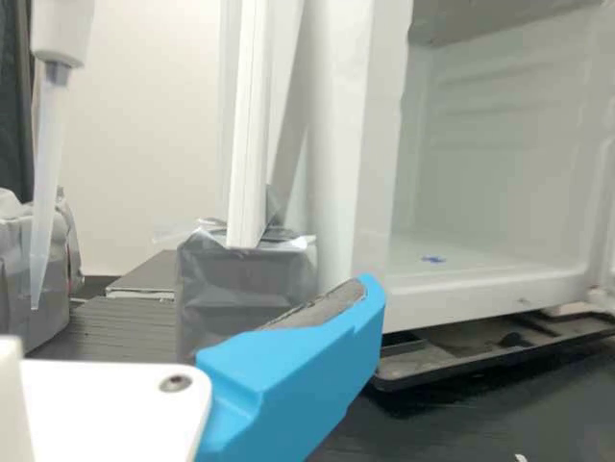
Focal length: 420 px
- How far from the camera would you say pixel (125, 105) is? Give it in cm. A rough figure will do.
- 95 cm
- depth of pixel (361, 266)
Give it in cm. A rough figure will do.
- 31 cm
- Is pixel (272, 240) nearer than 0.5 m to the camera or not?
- yes
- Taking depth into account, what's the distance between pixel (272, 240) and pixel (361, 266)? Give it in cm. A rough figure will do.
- 7 cm
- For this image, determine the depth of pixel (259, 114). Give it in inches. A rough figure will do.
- 11 in
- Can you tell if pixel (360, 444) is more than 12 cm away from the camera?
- yes
